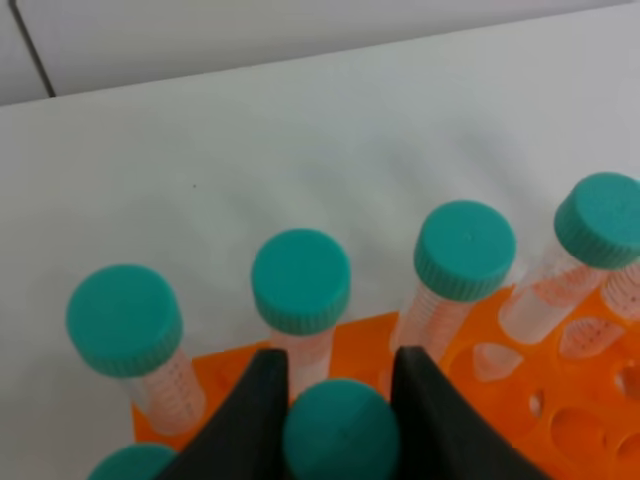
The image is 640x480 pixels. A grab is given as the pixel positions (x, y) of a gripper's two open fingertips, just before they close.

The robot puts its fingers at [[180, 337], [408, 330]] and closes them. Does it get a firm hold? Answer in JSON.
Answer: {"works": true}

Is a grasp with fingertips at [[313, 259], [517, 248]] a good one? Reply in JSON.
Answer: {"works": false, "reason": "finger_hits_object"}

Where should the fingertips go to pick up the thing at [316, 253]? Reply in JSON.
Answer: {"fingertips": [[208, 325], [384, 335]]}

